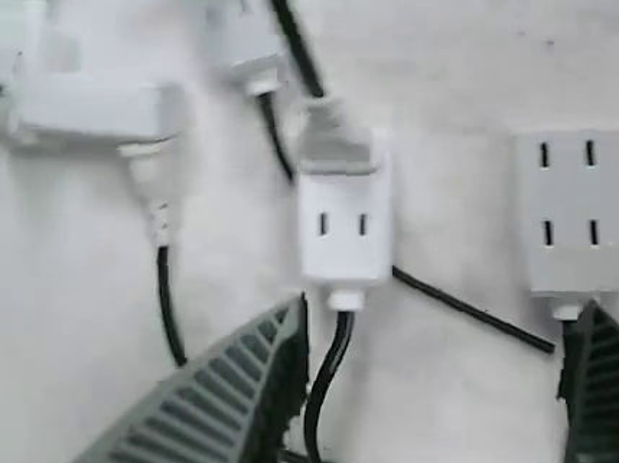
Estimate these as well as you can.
Operator: A mislabeled point sits on the white connector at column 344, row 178 although it was supposed to mark the white adapter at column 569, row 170. Is the mistake an offset to the left or right?
Robot: Left.
Operator: Sweeping the white connector away from the white adapter means moving it which way in the image, right or left?
Robot: Left.
